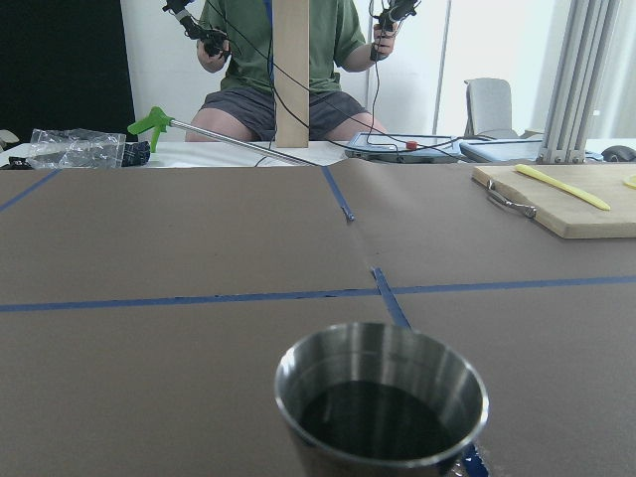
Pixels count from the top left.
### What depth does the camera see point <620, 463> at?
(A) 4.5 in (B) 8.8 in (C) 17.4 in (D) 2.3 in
(B)

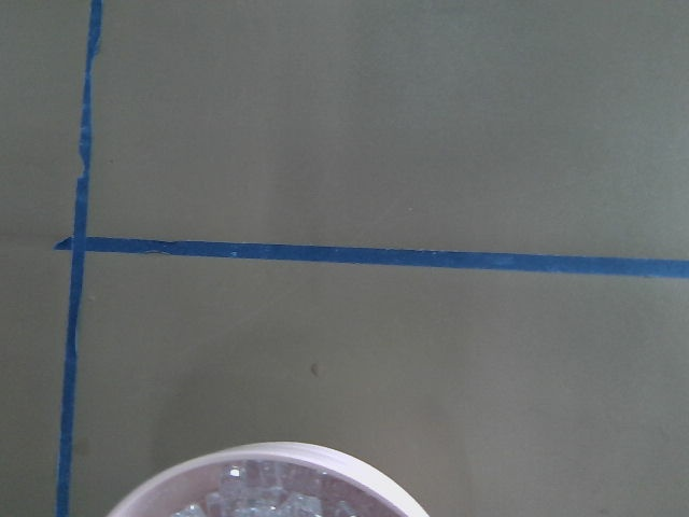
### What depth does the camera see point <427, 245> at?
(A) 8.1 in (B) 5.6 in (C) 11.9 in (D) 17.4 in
(C)

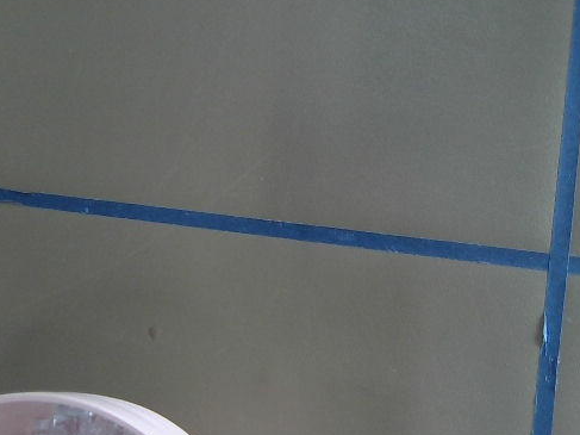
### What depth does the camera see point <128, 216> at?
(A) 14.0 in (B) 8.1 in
(A)

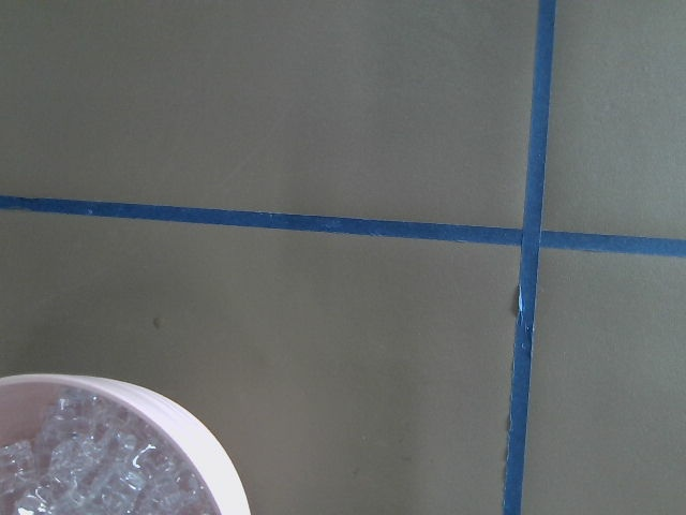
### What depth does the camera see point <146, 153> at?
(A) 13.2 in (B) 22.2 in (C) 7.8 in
(A)

